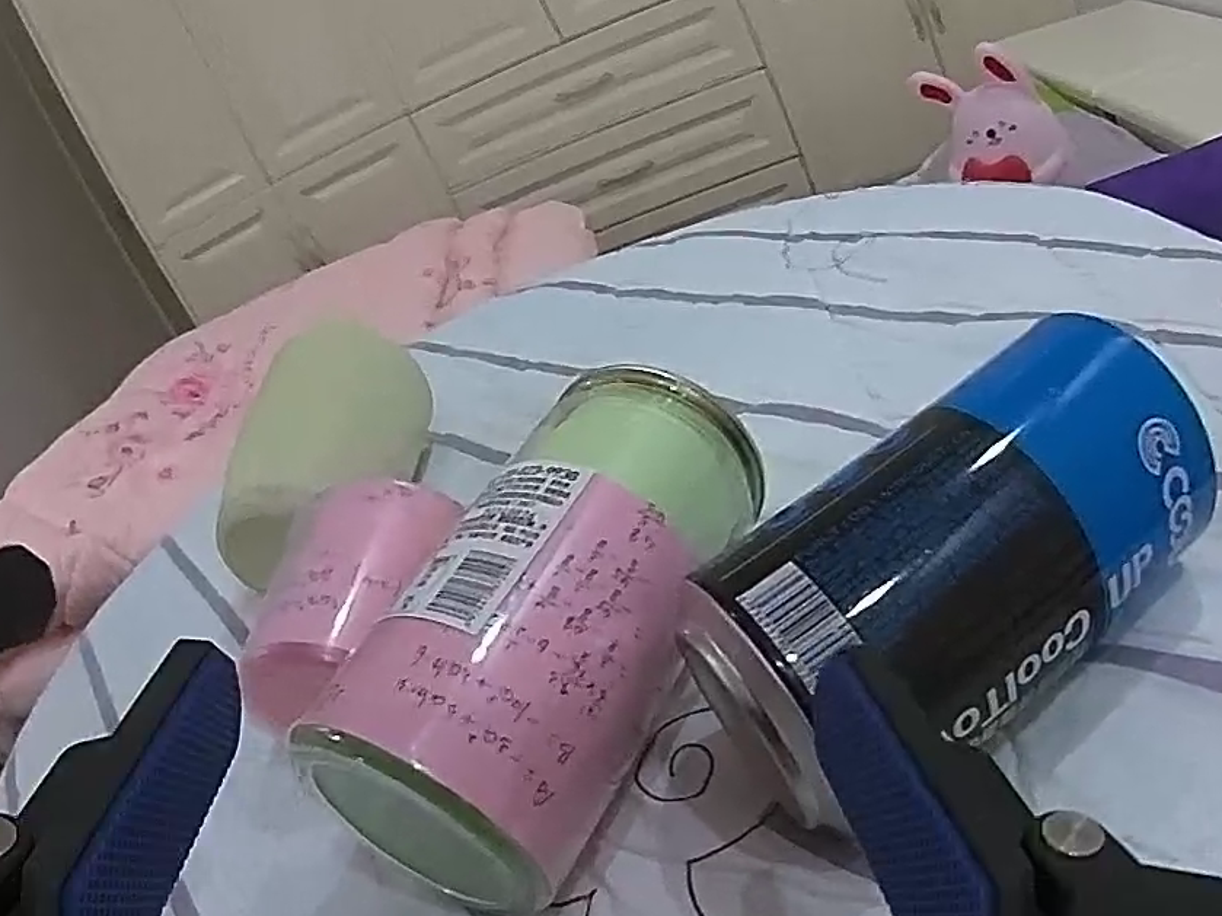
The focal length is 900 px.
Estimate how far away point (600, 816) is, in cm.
18.0
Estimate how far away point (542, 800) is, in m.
0.163
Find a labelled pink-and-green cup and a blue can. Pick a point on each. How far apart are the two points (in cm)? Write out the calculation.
Labelled pink-and-green cup: pixel (510, 661), depth ≈ 17.5 cm
Blue can: pixel (960, 574), depth ≈ 14.3 cm
Gap across the image ≈ 8.2 cm
Depth gap = 17.5 - 14.3 = 3.2 cm
Total distance = sqrt(gap across the image^2 + depth gap^2) = sqrt(8.2^2 + 3.2^2) = 8.8 cm
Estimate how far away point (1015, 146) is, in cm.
55.9
